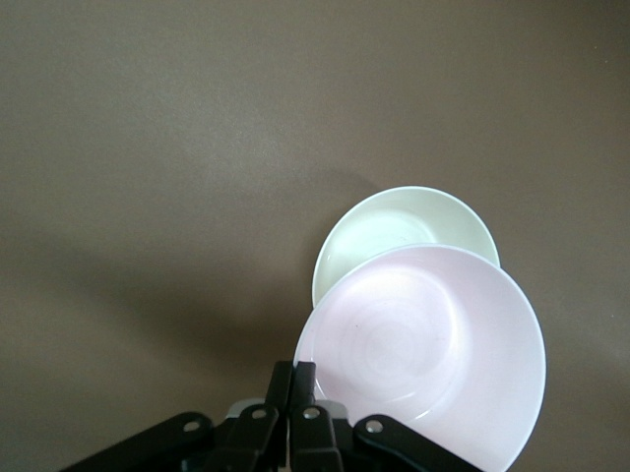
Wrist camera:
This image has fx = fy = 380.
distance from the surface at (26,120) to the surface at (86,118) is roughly 3.2 cm
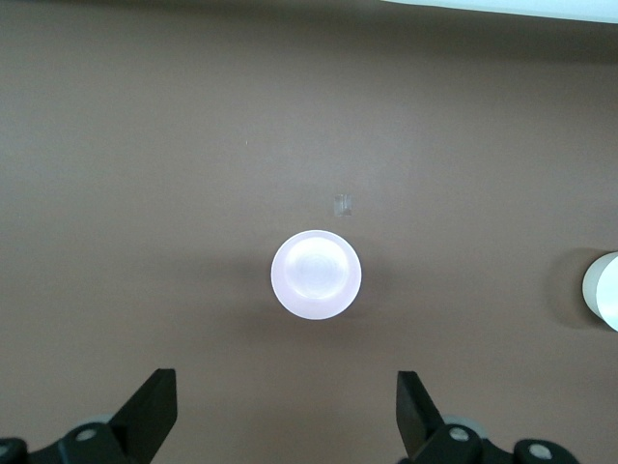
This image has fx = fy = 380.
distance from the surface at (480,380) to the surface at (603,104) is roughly 42.3 cm
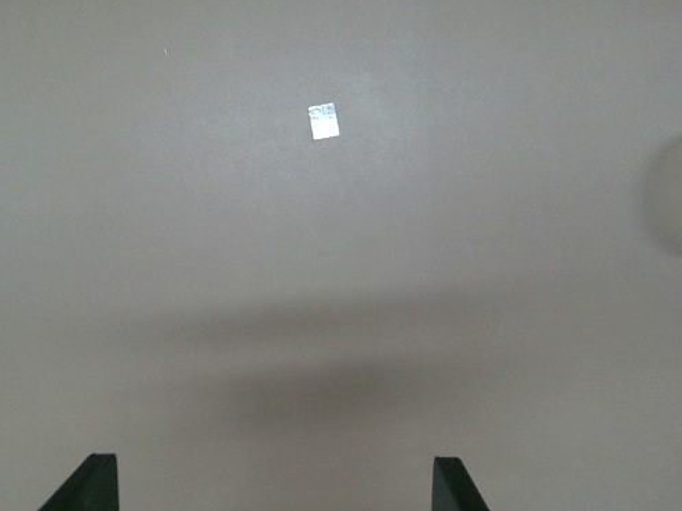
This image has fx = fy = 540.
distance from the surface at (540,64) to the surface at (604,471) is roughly 40.4 cm
